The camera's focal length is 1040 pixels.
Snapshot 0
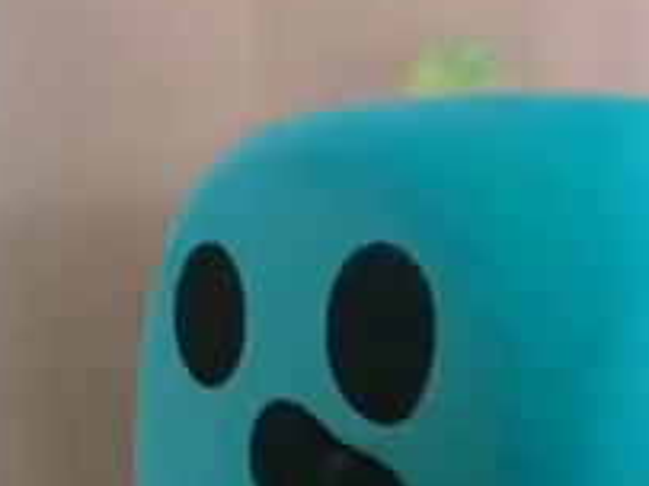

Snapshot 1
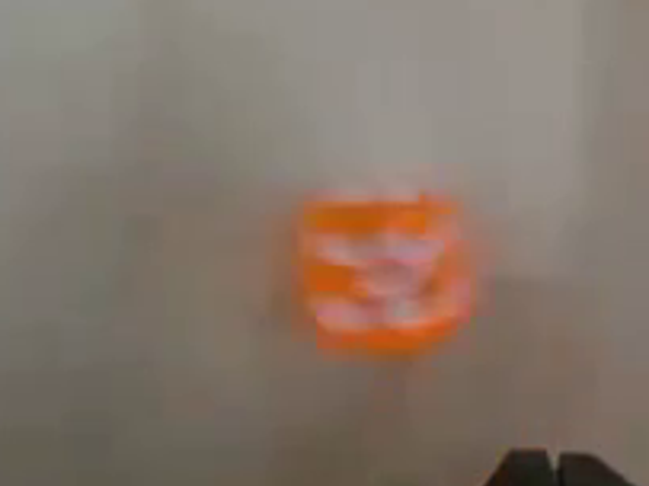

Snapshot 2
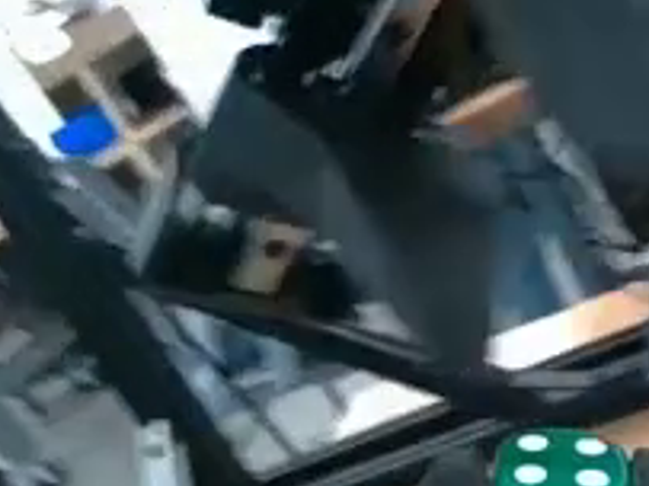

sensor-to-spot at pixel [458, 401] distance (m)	0.612
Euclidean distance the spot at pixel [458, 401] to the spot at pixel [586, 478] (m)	0.523
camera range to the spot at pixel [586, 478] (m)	0.097
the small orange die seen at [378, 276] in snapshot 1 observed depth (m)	0.110
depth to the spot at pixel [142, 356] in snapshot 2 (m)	0.664
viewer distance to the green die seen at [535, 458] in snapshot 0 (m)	0.087
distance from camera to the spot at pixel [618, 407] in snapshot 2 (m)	0.570
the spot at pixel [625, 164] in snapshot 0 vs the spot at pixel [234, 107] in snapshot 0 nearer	spot at pixel [625, 164] in snapshot 0
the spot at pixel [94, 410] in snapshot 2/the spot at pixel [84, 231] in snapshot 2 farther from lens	spot at pixel [94, 410] in snapshot 2
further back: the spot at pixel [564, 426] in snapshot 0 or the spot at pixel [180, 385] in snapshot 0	spot at pixel [180, 385] in snapshot 0
